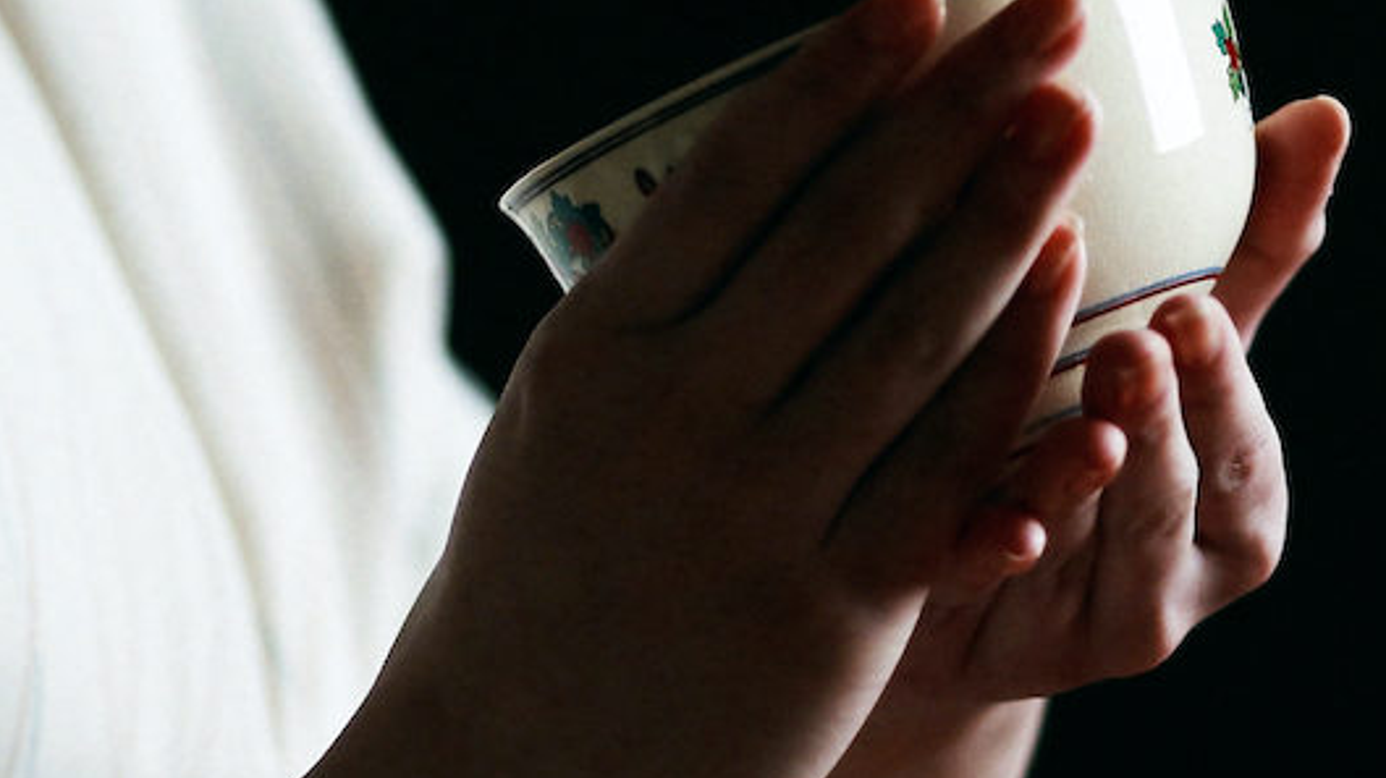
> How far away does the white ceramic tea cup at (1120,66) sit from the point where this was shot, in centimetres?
Somewhere near 43.9 centimetres.
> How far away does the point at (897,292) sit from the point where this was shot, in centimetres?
Somewhere near 42.3 centimetres.
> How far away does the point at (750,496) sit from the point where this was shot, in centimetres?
Somewhere near 43.7 centimetres.
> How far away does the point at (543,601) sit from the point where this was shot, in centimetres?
Somewhere near 45.5 centimetres.
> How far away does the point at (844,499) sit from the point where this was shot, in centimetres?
Somewhere near 44.3 centimetres.
